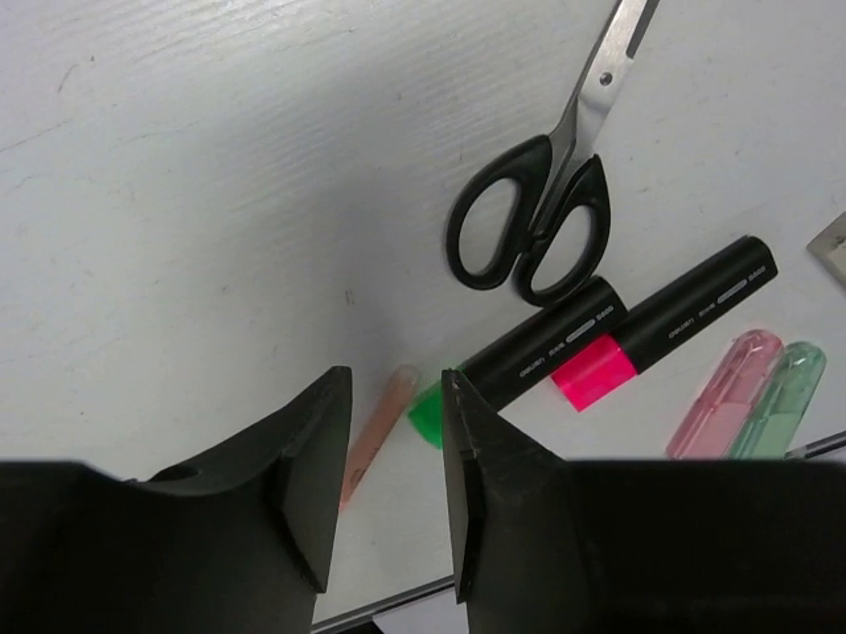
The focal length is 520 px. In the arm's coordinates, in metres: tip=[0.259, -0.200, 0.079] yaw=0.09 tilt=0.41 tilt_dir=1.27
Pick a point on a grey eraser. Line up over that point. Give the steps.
Grey eraser: pixel (826, 247)
Where the gripper would land: (372, 281)
Error right in the picture: about 0.195 m
Error up in the picture: about 0.007 m
Picture right, in the arm's axes = (cos(yaw), sin(yaw)) = (cos(0.09), sin(0.09)) = (0.996, 0.090)
Picture up, in the arm's axes = (-sin(yaw), cos(yaw)) = (-0.090, 0.996)
Move = error right * picture right + error up * picture up = 0.195 * (0.996, 0.090) + 0.007 * (-0.090, 0.996) = (0.194, 0.025) m
Target = tip + move = (0.259, -0.200) + (0.194, 0.025) = (0.453, -0.175) m
Length of the move = sqrt(0.194^2 + 0.025^2) = 0.196 m
Lined up before moving (within 0.02 m)? 0.196 >= 0.02, so no
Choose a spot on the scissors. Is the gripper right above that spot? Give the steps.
Scissors: pixel (557, 177)
Where the gripper would land: (372, 281)
Error right in the picture: about 0.069 m
Error up in the picture: about 0.041 m
Picture right, in the arm's axes = (cos(yaw), sin(yaw)) = (cos(0.09), sin(0.09)) = (0.996, 0.090)
Picture up, in the arm's axes = (-sin(yaw), cos(yaw)) = (-0.090, 0.996)
Move = error right * picture right + error up * picture up = 0.069 * (0.996, 0.090) + 0.041 * (-0.090, 0.996) = (0.065, 0.047) m
Target = tip + move = (0.259, -0.200) + (0.065, 0.047) = (0.324, -0.153) m
Length of the move = sqrt(0.065^2 + 0.047^2) = 0.080 m
Lined up (within 0.02 m)? 0.080 >= 0.02, so no
